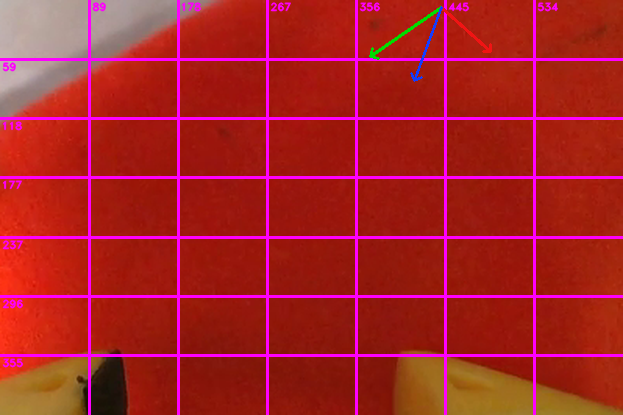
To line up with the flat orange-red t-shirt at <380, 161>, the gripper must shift right.
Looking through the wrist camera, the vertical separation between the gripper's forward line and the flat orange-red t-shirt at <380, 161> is 2.9cm up.
